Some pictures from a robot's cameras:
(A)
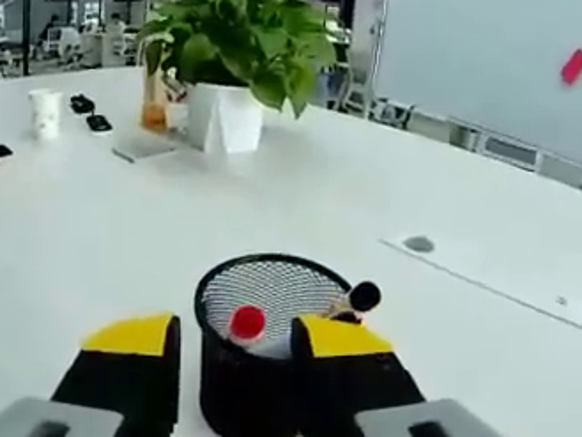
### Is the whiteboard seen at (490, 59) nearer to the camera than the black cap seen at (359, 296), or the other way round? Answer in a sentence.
Between the black cap seen at (359, 296) and the whiteboard seen at (490, 59), the one that comes first in depth is the black cap.

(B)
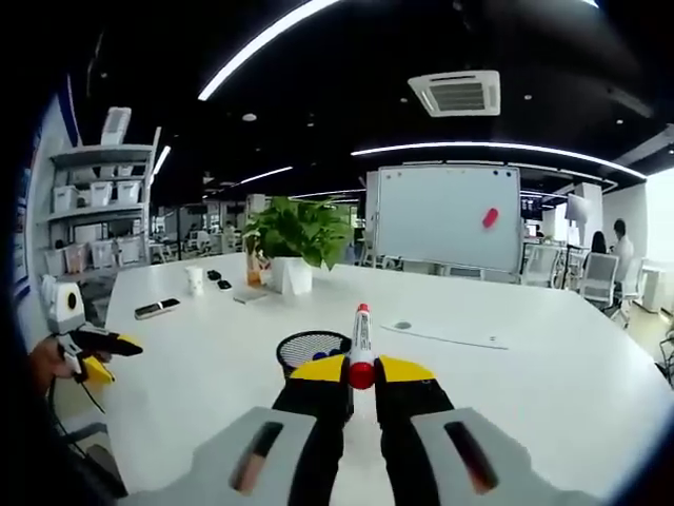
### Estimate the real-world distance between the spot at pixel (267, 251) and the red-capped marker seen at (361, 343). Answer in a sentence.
The vector from the spot at pixel (267, 251) to the red-capped marker seen at (361, 343) has a length of 22.5 inches.

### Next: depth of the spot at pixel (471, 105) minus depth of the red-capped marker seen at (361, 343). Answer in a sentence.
The spot at pixel (471, 105) sits deeper in the scene than the red-capped marker seen at (361, 343), by 67.8 inches.

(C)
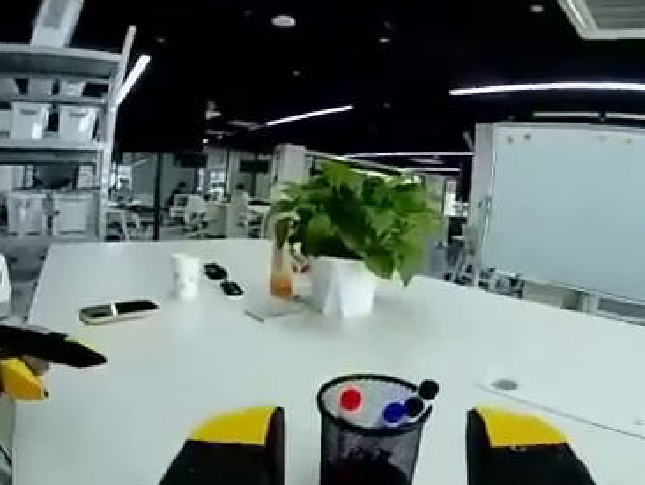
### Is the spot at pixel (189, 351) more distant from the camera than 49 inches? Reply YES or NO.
NO

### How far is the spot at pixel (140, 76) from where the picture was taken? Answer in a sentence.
The camera is separated from the spot at pixel (140, 76) by 169.6 inches.

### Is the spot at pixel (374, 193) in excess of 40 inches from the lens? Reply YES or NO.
NO

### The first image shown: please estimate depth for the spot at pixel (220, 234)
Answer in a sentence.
The spot at pixel (220, 234) is at a depth of 17.0 inches.

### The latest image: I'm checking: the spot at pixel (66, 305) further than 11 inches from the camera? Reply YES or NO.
YES

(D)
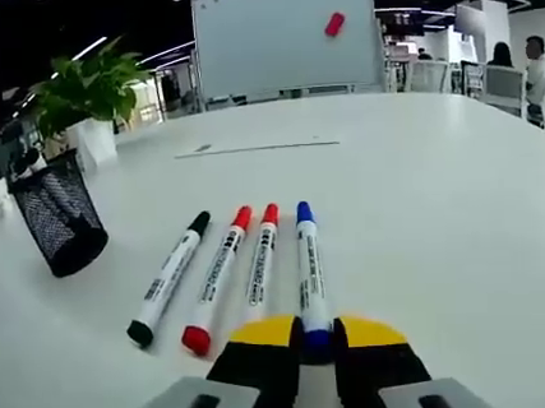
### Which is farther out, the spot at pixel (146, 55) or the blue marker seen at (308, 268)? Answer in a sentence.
Given the spot at pixel (146, 55) and the blue marker seen at (308, 268), the farther one from the lens is the spot at pixel (146, 55).

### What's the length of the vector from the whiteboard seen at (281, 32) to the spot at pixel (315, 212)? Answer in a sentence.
The estimated distance from the spot at pixel (315, 212) to the whiteboard seen at (281, 32) is 45.2 inches.

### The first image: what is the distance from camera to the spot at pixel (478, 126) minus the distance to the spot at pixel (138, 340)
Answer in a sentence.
The front-to-back separation from the spot at pixel (138, 340) back to the spot at pixel (478, 126) is 40.4 inches.

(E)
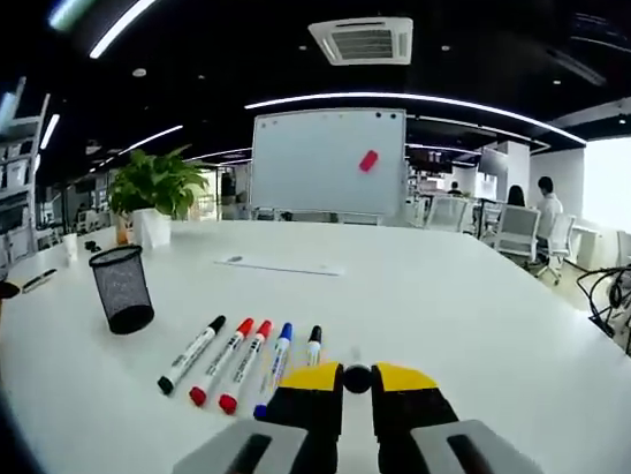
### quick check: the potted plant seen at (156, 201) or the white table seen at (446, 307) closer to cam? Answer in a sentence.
Of the white table seen at (446, 307) and the potted plant seen at (156, 201), the one nearer the lens is the white table.

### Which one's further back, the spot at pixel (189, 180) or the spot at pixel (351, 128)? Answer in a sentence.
Of the spot at pixel (189, 180) and the spot at pixel (351, 128), the camera is farther from the spot at pixel (351, 128).

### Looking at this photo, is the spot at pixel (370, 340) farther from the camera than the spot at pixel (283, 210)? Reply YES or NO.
NO

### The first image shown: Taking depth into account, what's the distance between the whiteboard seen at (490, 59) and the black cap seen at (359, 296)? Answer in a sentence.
The distance of the whiteboard seen at (490, 59) from the black cap seen at (359, 296) is about 46.0 inches.

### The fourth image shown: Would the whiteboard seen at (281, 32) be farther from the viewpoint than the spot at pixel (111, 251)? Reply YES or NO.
YES

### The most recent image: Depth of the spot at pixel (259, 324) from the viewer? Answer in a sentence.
The photo places the spot at pixel (259, 324) at a depth of 11.1 inches.

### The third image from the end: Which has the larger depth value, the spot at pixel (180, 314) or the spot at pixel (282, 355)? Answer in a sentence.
As for the spot at pixel (180, 314) and the spot at pixel (282, 355), the farther away is the spot at pixel (180, 314).

